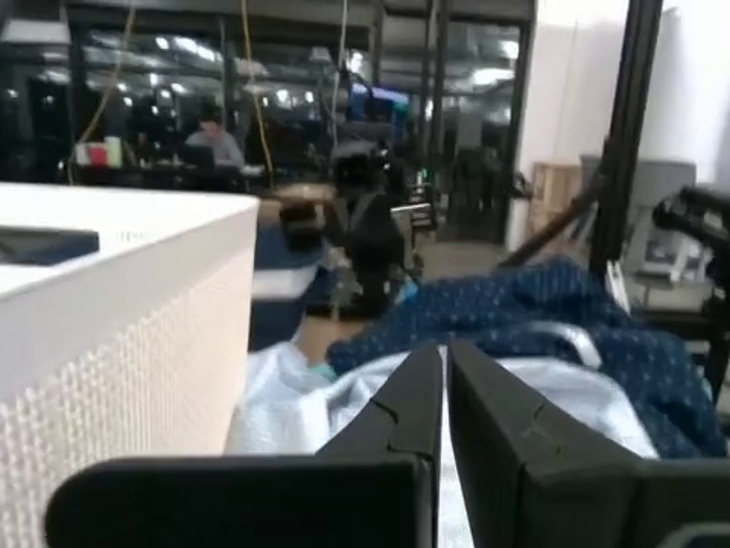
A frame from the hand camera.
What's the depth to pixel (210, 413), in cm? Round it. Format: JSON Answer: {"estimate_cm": 27}
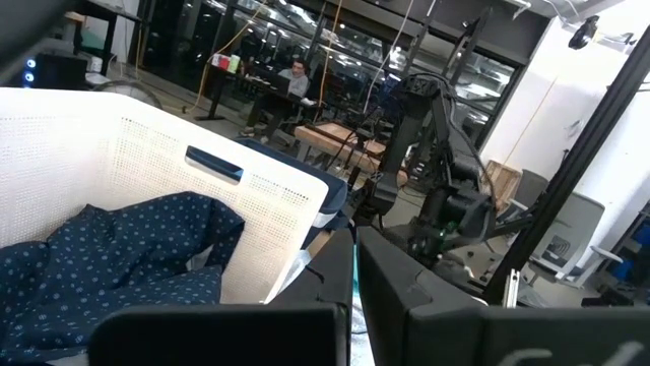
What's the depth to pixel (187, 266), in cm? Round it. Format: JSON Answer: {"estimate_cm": 40}
